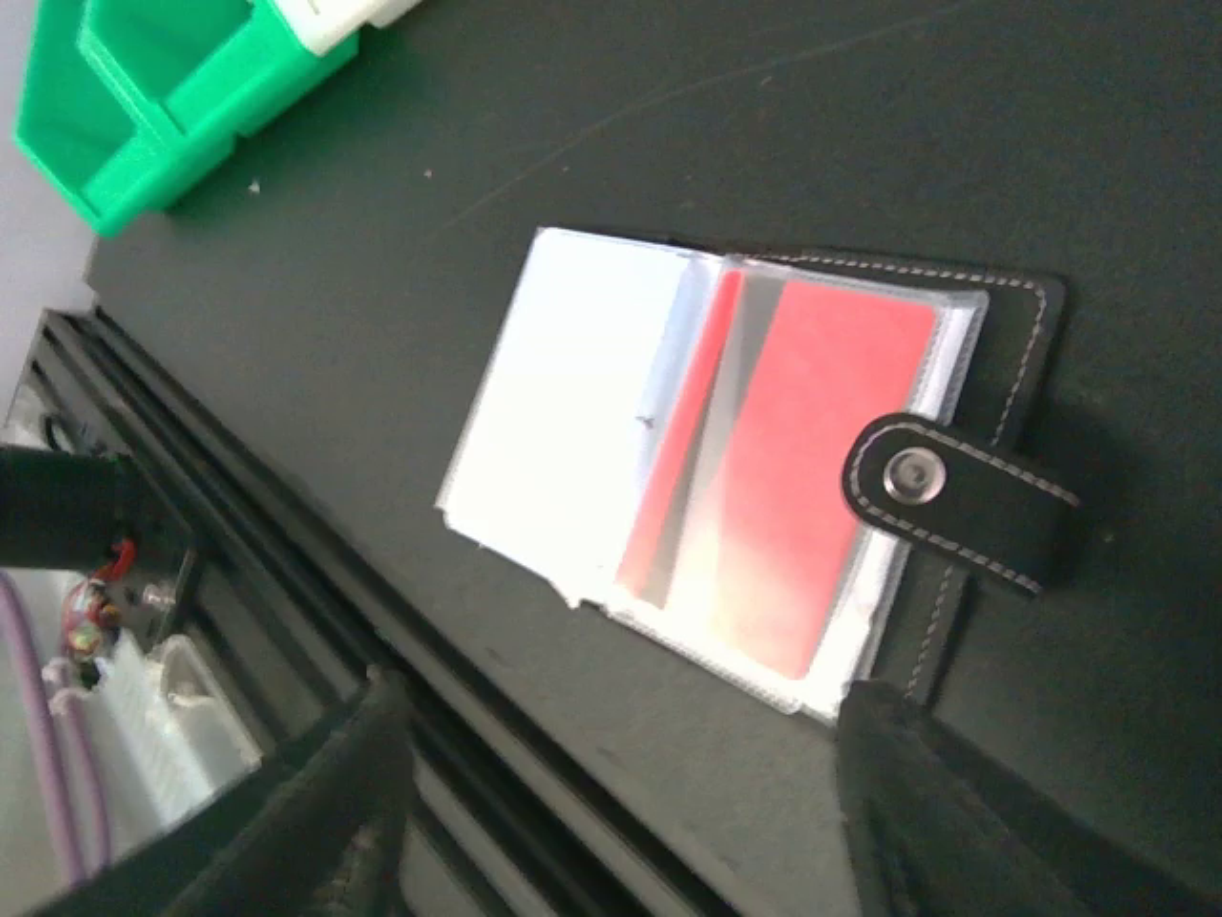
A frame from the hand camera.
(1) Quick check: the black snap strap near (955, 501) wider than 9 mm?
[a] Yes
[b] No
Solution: [a]
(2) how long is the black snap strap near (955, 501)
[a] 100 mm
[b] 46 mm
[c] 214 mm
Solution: [b]
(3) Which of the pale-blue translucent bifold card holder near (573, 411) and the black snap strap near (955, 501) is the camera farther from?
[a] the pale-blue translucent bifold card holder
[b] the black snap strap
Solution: [a]
